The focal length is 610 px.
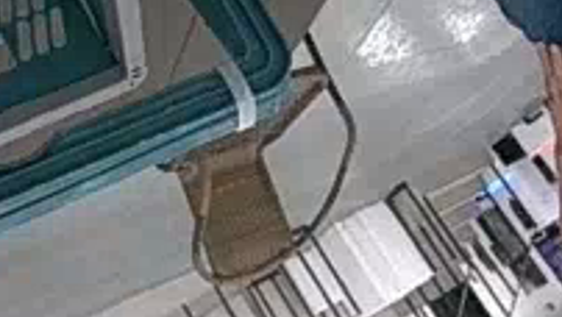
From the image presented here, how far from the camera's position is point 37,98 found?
30.5 cm

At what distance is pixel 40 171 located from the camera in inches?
5.36

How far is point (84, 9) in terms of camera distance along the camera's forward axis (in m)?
0.332

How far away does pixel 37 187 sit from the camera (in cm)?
13.5

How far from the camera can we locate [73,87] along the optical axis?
1.018 feet

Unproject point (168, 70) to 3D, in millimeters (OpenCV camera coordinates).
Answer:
(-120, -91, 652)

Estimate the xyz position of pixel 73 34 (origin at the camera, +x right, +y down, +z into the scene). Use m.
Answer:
(-0.109, -0.065, 0.324)

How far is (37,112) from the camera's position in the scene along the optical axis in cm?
30.3

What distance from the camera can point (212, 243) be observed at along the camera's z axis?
180.5cm

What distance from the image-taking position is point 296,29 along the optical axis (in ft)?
2.332

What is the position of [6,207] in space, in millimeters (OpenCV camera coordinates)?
(-62, 11, 134)

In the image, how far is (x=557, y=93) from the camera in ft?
2.929
